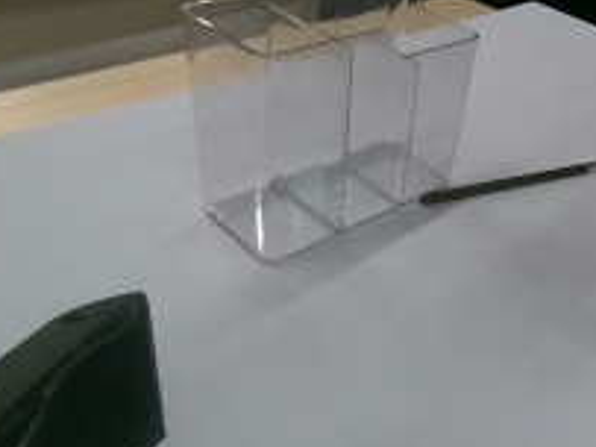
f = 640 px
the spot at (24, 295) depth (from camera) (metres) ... 0.279
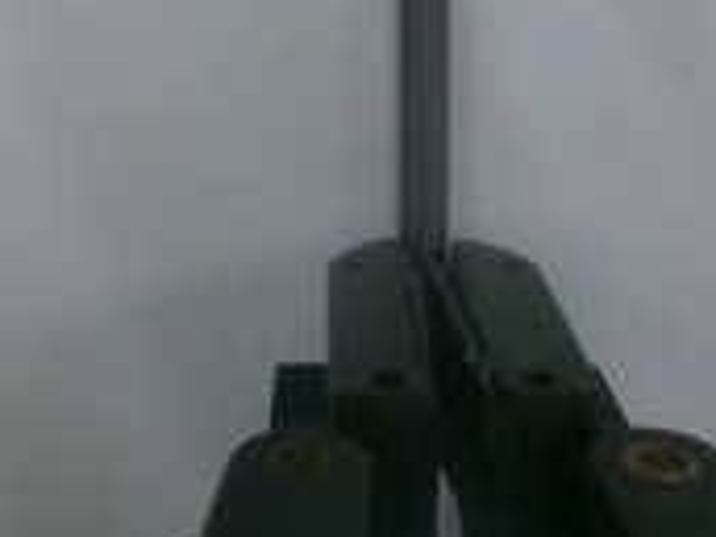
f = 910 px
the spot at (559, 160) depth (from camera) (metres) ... 0.110
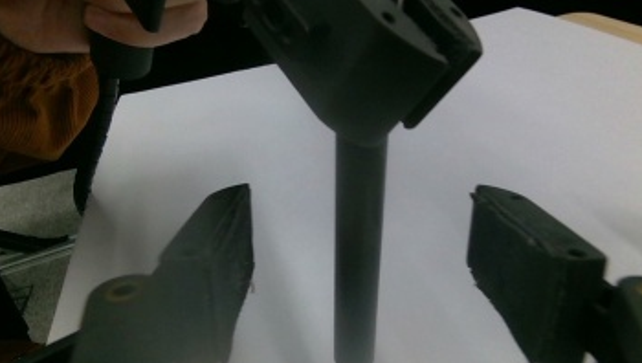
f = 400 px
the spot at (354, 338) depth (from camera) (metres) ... 0.109
